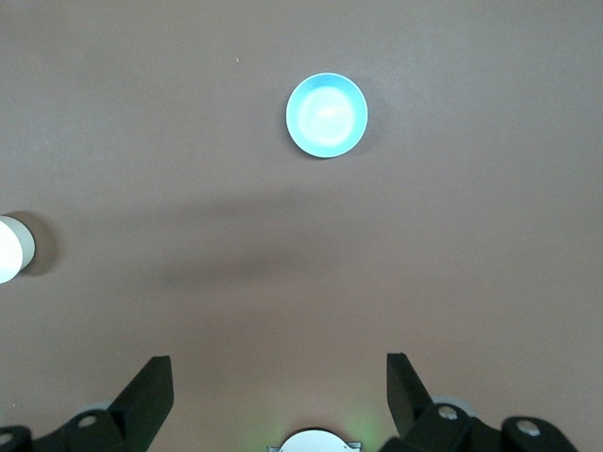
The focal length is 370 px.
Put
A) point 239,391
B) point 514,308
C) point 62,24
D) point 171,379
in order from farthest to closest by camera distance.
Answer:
point 239,391 → point 514,308 → point 62,24 → point 171,379

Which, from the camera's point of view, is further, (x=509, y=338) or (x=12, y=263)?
(x=509, y=338)

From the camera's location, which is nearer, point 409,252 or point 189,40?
point 189,40

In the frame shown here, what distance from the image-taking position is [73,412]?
721 mm

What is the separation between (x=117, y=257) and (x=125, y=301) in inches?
3.34

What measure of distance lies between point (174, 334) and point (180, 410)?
16.5 centimetres

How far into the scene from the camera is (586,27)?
53.3cm

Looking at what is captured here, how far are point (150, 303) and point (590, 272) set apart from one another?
2.538 feet

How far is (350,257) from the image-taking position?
2.060ft

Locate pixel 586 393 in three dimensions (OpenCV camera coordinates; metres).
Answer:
(0.526, 0.309, 0.674)

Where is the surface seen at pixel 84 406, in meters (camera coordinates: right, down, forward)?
(-0.436, 0.356, 0.717)

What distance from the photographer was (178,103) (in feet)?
1.893

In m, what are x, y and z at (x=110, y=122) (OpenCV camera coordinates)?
(-0.313, -0.170, 0.587)

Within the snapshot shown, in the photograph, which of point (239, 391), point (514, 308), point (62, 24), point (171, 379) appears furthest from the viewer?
point (239, 391)

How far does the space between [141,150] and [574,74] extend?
27.02 inches

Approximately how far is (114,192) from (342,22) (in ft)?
1.504

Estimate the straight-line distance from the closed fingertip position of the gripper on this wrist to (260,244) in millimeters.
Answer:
469

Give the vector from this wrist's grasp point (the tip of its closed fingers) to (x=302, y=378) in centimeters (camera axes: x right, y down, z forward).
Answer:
(0.9, 22.4, 52.2)

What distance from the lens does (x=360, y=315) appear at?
652 millimetres

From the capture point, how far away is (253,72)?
0.564 metres

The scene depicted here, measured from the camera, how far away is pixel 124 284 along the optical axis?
65.3 cm

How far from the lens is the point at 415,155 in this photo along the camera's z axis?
0.585m

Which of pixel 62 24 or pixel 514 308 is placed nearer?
pixel 62 24

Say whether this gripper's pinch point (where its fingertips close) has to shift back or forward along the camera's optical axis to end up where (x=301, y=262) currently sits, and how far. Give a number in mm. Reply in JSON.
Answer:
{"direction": "forward", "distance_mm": 469}

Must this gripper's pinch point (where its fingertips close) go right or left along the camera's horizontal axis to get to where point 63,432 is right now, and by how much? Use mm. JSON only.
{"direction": "left", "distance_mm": 55}

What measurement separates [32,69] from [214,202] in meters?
0.351

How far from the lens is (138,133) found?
23.22 inches
